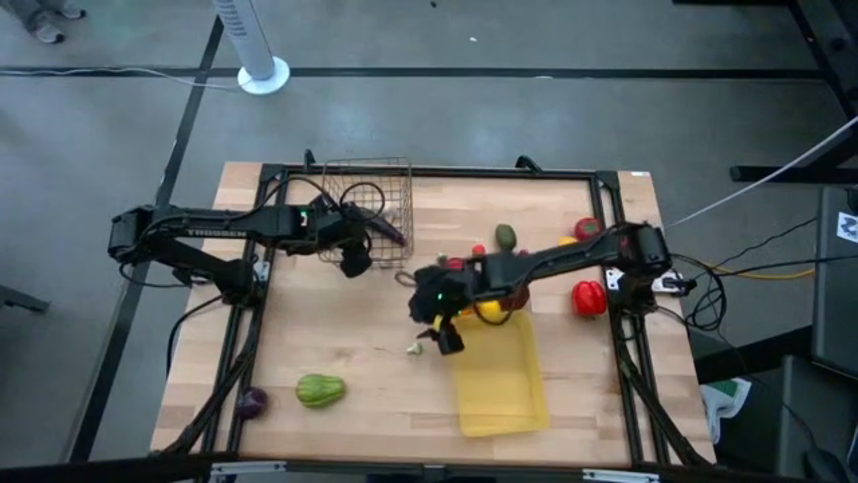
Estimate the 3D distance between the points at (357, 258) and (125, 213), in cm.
40.9
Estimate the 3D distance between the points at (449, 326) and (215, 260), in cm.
49.4
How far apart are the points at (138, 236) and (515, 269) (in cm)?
62.9
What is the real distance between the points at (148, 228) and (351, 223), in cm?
34.2
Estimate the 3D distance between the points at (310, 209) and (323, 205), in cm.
12.0
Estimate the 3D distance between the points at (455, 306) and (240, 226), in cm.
40.5
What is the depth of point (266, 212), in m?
0.74
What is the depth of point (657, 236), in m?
0.70
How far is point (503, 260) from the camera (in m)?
0.74
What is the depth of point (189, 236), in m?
0.70
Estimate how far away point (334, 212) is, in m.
0.92
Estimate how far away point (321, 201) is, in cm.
90.0
